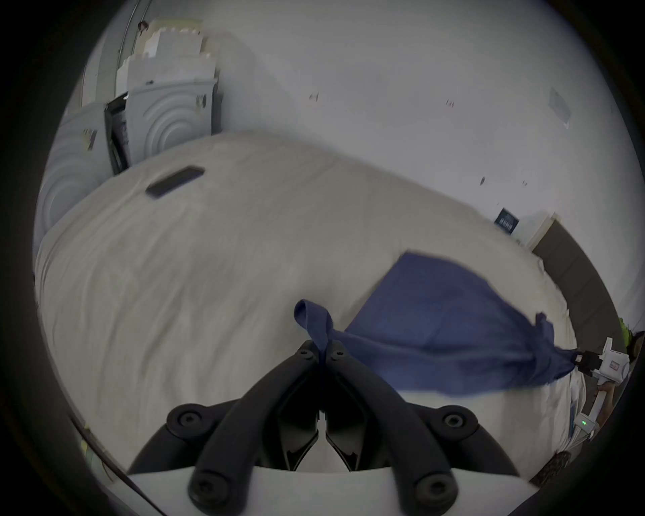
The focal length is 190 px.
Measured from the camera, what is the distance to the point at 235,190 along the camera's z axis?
38.4 cm

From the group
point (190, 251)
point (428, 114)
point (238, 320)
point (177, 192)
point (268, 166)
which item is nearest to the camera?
point (238, 320)

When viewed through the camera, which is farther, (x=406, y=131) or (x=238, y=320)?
(x=406, y=131)

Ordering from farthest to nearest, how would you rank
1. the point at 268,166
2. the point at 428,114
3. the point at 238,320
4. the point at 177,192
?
the point at 428,114
the point at 268,166
the point at 177,192
the point at 238,320

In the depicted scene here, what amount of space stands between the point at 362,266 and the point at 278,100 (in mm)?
1057

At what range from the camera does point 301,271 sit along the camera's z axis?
0.27 meters

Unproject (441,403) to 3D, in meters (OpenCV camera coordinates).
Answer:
(0.152, 0.186, 0.165)

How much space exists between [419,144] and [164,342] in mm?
1113

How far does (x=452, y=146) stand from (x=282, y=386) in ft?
3.62

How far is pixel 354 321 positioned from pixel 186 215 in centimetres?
34.5

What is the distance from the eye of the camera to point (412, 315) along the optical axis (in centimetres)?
24.7

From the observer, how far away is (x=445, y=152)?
73.1 centimetres

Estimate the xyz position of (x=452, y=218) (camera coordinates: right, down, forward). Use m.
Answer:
(0.474, -0.148, 0.586)

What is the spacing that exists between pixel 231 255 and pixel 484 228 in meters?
0.95

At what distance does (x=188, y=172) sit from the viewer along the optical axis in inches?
16.45

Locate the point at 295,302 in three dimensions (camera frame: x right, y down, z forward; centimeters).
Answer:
(-3.4, 5.5, 23.1)

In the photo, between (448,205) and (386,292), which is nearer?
(386,292)

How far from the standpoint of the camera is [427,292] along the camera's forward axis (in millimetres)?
284

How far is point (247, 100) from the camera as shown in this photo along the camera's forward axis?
0.82m

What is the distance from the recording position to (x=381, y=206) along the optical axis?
480 millimetres

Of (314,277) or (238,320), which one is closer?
(238,320)

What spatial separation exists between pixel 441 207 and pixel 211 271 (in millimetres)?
773

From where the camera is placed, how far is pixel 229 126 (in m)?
0.95
